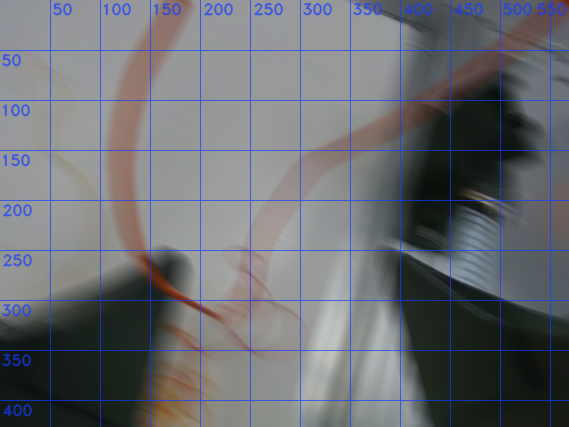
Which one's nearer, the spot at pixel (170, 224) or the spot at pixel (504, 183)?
The spot at pixel (170, 224) is nearer the lens.

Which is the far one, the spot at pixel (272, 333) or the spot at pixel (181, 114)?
The spot at pixel (181, 114) is the more distant one.

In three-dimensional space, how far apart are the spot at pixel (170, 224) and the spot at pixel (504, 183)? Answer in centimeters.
Roughly 43 cm.

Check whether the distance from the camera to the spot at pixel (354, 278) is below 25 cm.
no

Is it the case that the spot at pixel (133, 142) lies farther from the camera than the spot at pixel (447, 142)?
yes

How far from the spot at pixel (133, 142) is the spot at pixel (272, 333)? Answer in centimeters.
Around 28 cm, point to point.

